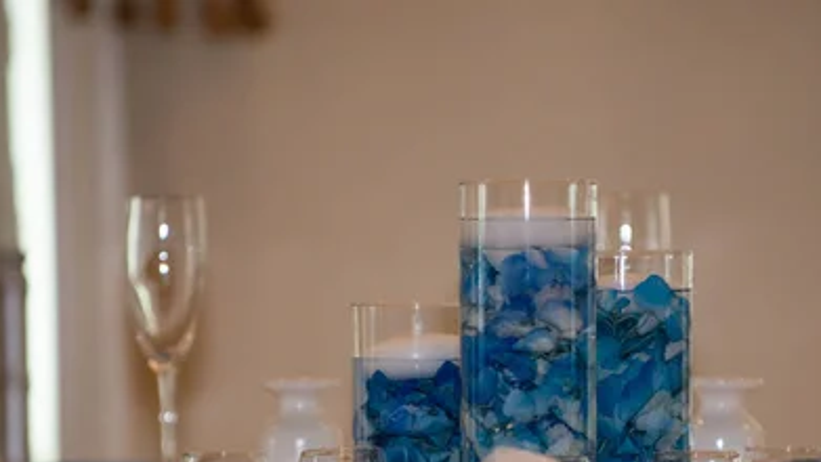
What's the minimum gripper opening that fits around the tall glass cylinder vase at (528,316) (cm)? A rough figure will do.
8 centimetres
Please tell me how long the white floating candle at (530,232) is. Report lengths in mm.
79 millimetres
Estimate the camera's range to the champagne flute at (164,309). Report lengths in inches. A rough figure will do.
79 inches
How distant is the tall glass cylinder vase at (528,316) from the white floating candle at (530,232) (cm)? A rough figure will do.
5 centimetres
